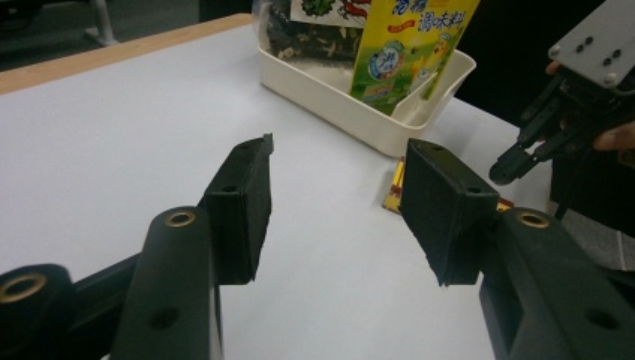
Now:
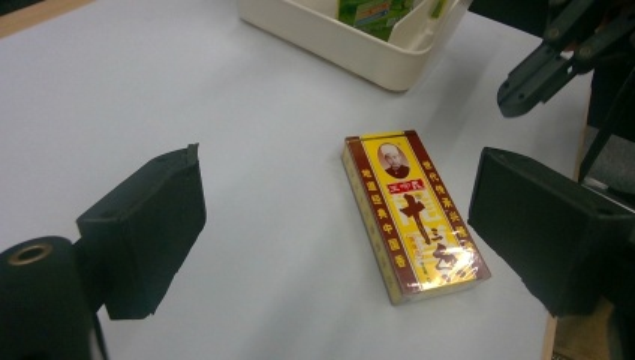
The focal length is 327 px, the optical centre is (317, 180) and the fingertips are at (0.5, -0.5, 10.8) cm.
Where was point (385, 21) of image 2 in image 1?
[387, 99]
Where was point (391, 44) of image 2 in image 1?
[393, 119]
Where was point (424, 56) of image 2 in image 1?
[420, 131]
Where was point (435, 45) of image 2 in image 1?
[428, 123]
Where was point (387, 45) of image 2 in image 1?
[390, 120]
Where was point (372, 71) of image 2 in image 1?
[375, 139]
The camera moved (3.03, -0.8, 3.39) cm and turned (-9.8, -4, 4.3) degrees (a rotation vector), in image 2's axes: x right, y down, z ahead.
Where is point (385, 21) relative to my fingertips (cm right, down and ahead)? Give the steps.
Match in image 1: (387, 99)
Lens distortion: small
Corrected for the turn = (387, 99) rotated by (9.8, 4, -4.3) degrees = (407, 28)
Parallax in x = 407 - 385 = 22 px
Pixels from centre = 407 - 317 = 90 px
Depth = (focal length * move right - pixels from centre * move ahead) / parallax = (327 * 3.03 - 90 * 3.39) / 22 = (990.81 - 305.1) / 22 = 685.71 / 22 = 31.2 cm
Right of the camera: about 6.6 cm
Down from the camera: about -15.3 cm
From the fingertips = (right, down, depth) - fingertips = (6.6, -15.3, 31.2) - (0.5, -0.5, 10.8) = (6.1, -14.8, 20.4) cm
If I closed now, would that point be between the fingertips? no
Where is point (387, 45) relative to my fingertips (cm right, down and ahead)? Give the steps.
Match in image 1: (390, 120)
Lens distortion: small
Corrected for the turn = (390, 120) rotated by (9.8, 4, -4.3) degrees = (411, 51)
Parallax in x = 411 - 387 = 24 px
Pixels from centre = 411 - 317 = 94 px
Depth = (focal length * move right - pixels from centre * move ahead) / parallax = (327 * 3.03 - 94 * 3.39) / 24 = (990.81 - 318.66) / 24 = 672.15 / 24 = 28.0 cm
Right of the camera = (x - centre x) * depth / focal length = (387 - 317) * 28.0 / 327 = 6.0 cm
Down from the camera = (y - centre y) * depth / focal length = (45 - 180) * 28.0 / 327 = -11.6 cm
From the fingertips = (right, down, depth) - fingertips = (6.0, -11.6, 28.0) - (0.5, -0.5, 10.8) = (5.5, -11.1, 17.2) cm
If I closed now, would that point be between the fingertips? no
